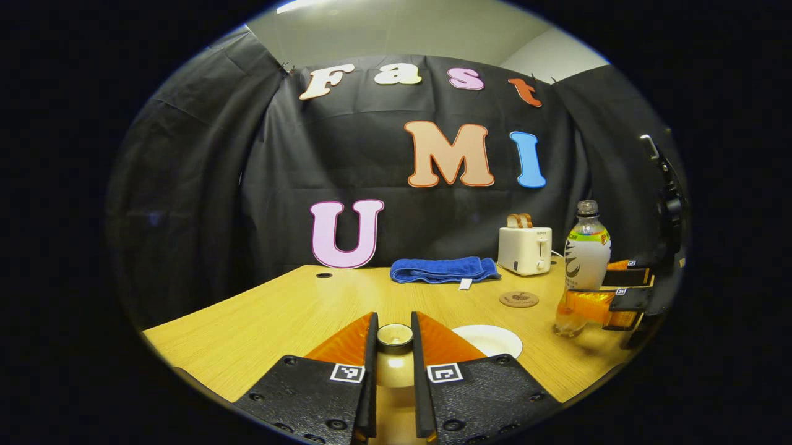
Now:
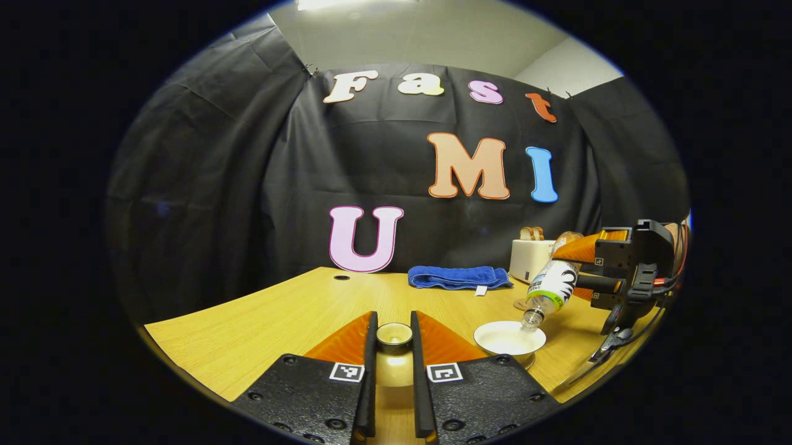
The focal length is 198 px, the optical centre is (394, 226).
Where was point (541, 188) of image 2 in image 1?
[528, 173]
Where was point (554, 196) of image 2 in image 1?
[542, 181]
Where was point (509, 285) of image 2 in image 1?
[496, 277]
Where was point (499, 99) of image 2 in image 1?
[480, 85]
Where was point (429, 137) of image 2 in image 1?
[407, 126]
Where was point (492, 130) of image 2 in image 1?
[473, 116]
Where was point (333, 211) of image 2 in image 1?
[313, 208]
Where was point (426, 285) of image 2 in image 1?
[408, 280]
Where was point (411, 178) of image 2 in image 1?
[390, 169]
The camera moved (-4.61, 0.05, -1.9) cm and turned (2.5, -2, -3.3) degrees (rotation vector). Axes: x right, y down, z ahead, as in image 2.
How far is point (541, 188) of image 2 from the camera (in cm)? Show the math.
Match in image 1: (528, 173)
Lens distortion: too large to triangulate
Estimated depth ≈ 69.9 cm
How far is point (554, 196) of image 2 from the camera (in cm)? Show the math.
Match in image 1: (542, 181)
Lens distortion: too large to triangulate
Estimated depth ≈ 67.7 cm
